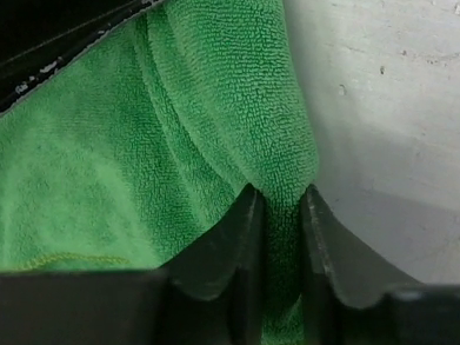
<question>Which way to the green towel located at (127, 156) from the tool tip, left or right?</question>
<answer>Looks like left.</answer>
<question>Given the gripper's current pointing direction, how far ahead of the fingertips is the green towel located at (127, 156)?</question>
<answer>That'd be 0.019m.</answer>
